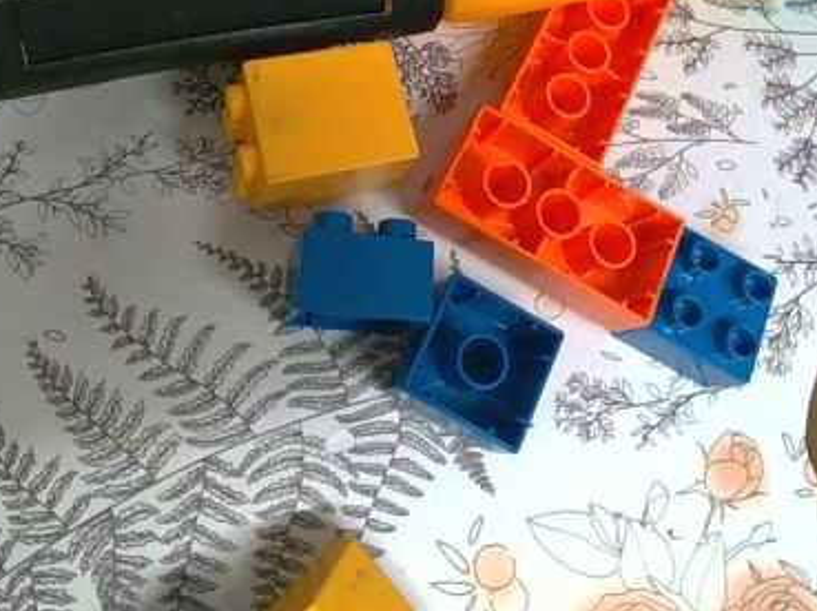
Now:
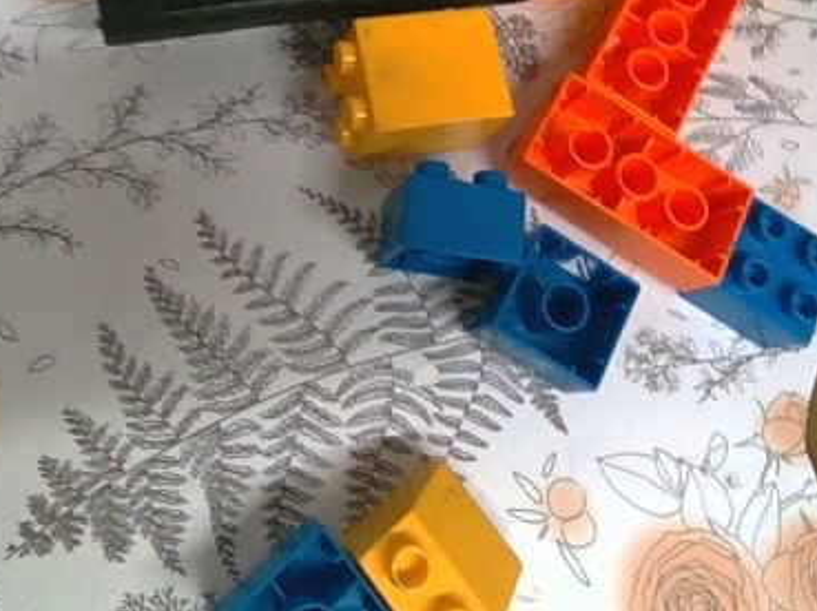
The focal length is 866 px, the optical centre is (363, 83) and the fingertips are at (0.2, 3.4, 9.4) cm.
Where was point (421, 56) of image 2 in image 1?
[316, 99]
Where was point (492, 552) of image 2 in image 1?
out of view
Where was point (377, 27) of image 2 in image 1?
[268, 70]
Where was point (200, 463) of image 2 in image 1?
[90, 556]
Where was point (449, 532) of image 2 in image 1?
out of view
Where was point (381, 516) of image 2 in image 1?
[292, 601]
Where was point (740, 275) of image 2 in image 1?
[671, 314]
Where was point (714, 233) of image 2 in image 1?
[642, 270]
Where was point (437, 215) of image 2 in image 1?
[336, 274]
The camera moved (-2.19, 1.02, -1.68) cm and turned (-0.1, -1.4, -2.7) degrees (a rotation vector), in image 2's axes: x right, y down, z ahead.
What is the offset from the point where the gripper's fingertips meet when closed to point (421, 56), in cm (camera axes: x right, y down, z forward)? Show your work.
Same point in image 1: (316, 99)
Lens distortion: small
With the camera's turn undone = (316, 99) rotated by (0.1, 1.4, 2.7) degrees = (337, 96)
Parallax in x = 337 - 421 = -84 px
Pixels from centre = 337 - 363 = -26 px
Depth = (focal length · move right - pixels from centre · move ahead) / parallax = (866 · (-2.19) - (-26) · (-1.68)) / (-84) = (-1896.54 - 43.68) / (-84) = -1940.22 / (-84) = 23.1 cm
Right of the camera = (x - centre x) · depth / focal length = (421 - 363) · 23.1 / 866 = 1.5 cm
Down from the camera = (y - centre y) · depth / focal length = (56 - 83) · 23.1 / 866 = -0.7 cm
From the fingertips = (right, down, depth) - fingertips = (1.5, -0.7, 23.1) - (0.2, 3.4, 9.4) = (1.3, -4.1, 13.7) cm
Between the fingers? no
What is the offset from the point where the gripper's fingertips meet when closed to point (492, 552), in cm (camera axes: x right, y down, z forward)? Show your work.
Same point in image 1: out of view, so can't triangulate
Depth ≈ 20.2 cm
Right of the camera ≈ 3.0 cm
Down from the camera ≈ 11.1 cm
From the fingertips = (right, down, depth) - fingertips = (3.0, 11.1, 20.2) - (0.2, 3.4, 9.4) = (2.8, 7.7, 10.8) cm
Between the fingers? no
